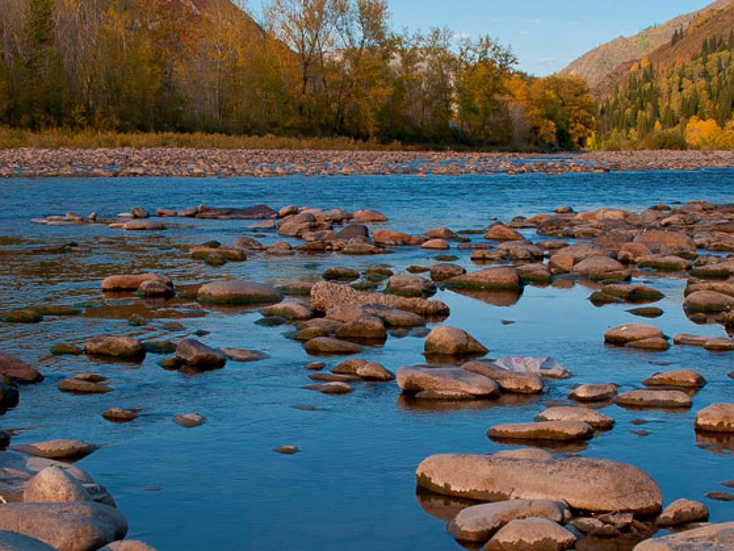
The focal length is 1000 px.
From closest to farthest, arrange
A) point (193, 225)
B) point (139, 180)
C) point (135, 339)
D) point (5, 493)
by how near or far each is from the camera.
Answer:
point (5, 493), point (135, 339), point (193, 225), point (139, 180)

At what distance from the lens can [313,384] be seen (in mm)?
9687

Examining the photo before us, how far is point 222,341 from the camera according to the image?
11561 mm

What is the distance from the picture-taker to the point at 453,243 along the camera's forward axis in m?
21.5

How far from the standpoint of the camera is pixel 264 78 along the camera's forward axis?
69.8 meters

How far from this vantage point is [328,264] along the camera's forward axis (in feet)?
60.3

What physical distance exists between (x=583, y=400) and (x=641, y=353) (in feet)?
8.39

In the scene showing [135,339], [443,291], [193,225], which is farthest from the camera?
[193,225]

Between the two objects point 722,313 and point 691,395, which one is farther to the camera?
point 722,313

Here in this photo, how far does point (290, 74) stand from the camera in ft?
234

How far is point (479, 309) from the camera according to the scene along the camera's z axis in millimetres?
14257

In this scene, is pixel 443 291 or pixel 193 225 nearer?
pixel 443 291

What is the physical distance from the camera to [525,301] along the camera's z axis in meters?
15.0

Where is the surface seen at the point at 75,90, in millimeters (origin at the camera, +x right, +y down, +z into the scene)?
(-18323, -11570, 64758)

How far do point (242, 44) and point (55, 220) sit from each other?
50.4m

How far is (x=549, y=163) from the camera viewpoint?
61685mm

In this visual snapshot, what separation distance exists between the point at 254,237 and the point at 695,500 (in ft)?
54.8

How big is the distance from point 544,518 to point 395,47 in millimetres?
70758

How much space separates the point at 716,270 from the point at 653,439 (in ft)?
33.3

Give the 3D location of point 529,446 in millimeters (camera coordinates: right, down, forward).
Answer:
(1275, 1337, 7745)

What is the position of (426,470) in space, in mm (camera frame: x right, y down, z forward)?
(408, 1341, 6830)

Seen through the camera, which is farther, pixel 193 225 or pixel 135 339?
pixel 193 225

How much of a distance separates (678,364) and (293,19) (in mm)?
63631
